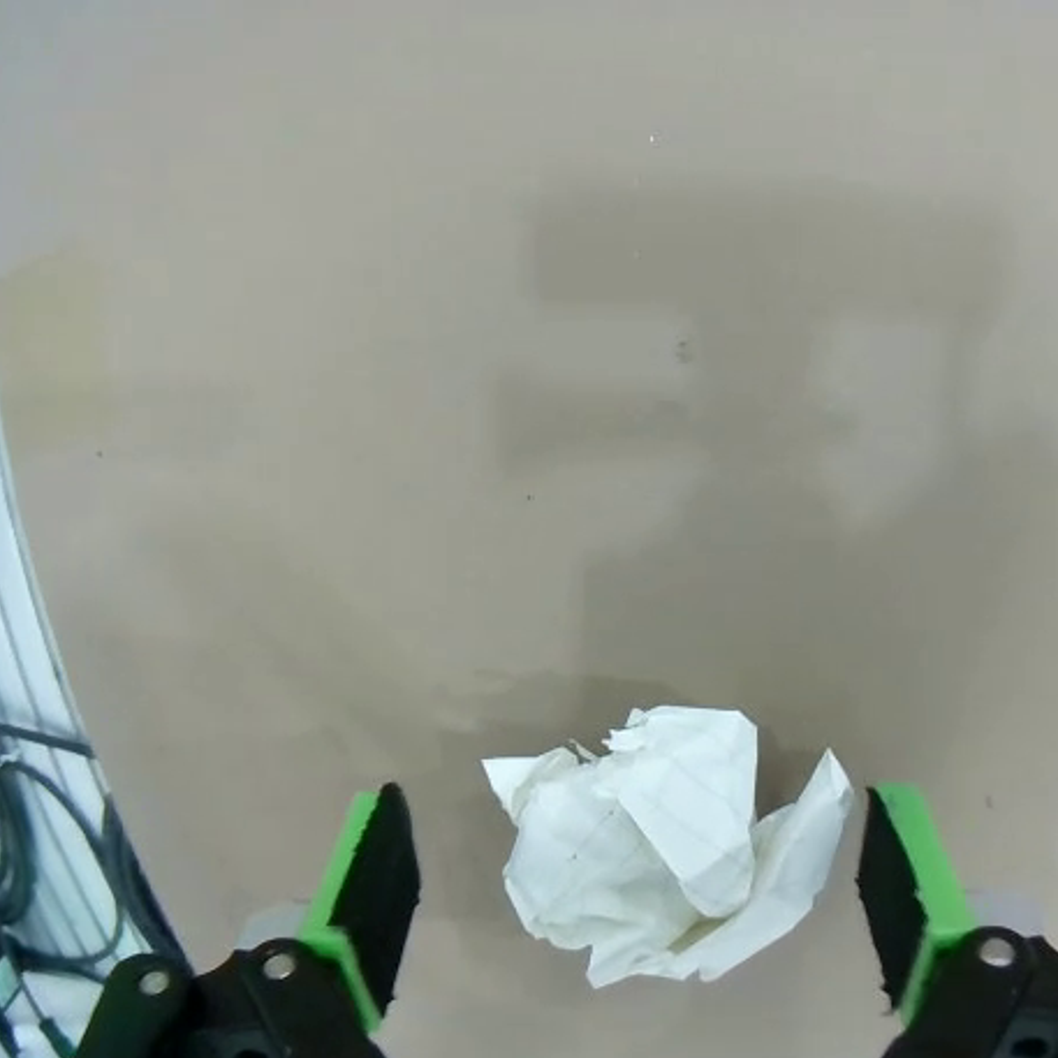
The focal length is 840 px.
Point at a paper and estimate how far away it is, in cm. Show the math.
Location: (642, 867)
Endpoints: (506, 875), (845, 814)
Size in the image = √((845 - 506)² + (875 - 814)²) = 344 px
Real size ≈ 5.9 cm
Distance = focal length × real size / size in the image = 840 × 5.9 / 344 = 14.4 cm
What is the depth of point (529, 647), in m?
0.15
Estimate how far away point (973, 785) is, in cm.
15.1
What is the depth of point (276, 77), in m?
0.13
